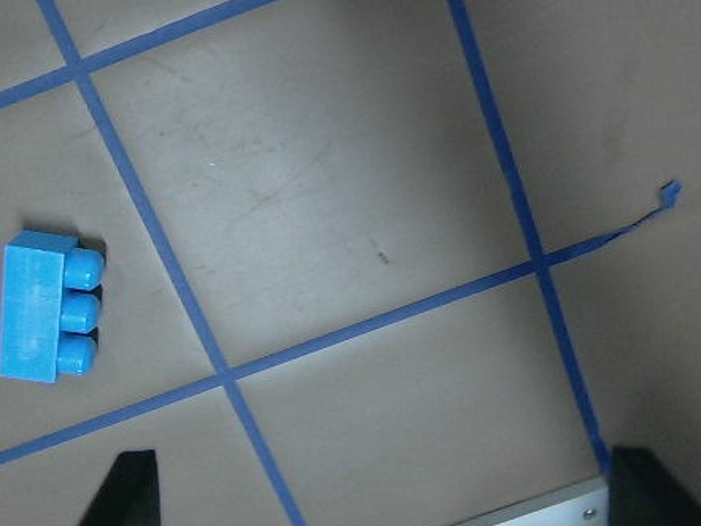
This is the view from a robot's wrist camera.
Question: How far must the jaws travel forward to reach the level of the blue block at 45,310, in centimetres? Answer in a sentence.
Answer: The along-axis distance from the fingertips to the blue block at 45,310 works out to 28.2 cm.

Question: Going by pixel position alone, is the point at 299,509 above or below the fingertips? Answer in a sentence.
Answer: In the 2D image, the point at 299,509 is below the fingertips.

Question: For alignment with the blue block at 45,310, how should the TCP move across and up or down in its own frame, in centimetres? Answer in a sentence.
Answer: The in-plane displacement from the gripper axis to the blue block at 45,310 amounts to 18.5 cm to the left and 4.4 cm down.

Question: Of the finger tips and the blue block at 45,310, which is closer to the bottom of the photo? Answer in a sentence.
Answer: The finger tips are closer to the bottom edge than the blue block at 45,310.

